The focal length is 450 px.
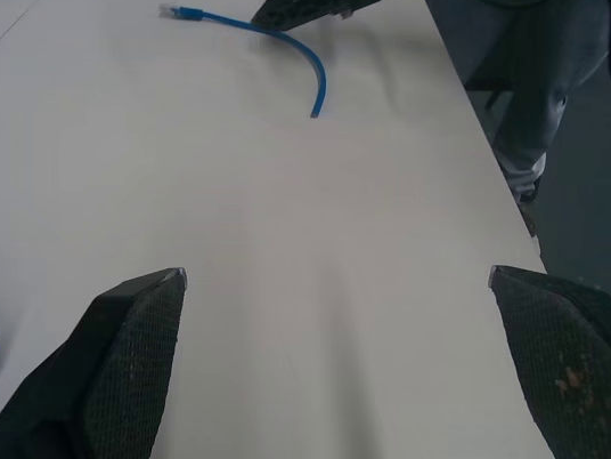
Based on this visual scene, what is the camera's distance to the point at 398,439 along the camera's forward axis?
0.594ft

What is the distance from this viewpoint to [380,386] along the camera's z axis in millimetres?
196

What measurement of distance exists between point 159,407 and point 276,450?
0.361ft

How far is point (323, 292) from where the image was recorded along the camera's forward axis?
22.7 centimetres

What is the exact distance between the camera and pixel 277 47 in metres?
0.389

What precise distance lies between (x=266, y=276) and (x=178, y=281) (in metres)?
0.136

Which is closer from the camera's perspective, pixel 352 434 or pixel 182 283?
pixel 182 283

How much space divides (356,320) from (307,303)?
2.5 centimetres

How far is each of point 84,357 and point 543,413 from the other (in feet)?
0.255

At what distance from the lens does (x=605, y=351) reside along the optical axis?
0.064m

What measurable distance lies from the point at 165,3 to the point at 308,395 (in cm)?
40.5

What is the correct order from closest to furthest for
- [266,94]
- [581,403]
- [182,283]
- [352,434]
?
[581,403] → [182,283] → [352,434] → [266,94]

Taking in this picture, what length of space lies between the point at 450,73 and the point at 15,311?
35.7 centimetres

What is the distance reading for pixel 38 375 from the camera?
2.39 inches

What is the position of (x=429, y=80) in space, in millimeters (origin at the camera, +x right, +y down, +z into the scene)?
(101, -122, 371)

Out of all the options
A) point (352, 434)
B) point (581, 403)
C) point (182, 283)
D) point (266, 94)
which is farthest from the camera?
point (266, 94)

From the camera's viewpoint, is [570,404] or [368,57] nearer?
[570,404]

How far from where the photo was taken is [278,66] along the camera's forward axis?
1.211ft

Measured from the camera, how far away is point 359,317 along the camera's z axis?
21.8cm

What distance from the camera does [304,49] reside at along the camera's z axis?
0.380 metres

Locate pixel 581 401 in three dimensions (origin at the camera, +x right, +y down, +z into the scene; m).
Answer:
(0.044, 0.027, 0.070)

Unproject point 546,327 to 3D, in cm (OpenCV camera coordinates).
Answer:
(4.3, 1.7, 7.9)

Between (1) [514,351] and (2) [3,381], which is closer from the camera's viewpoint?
(1) [514,351]
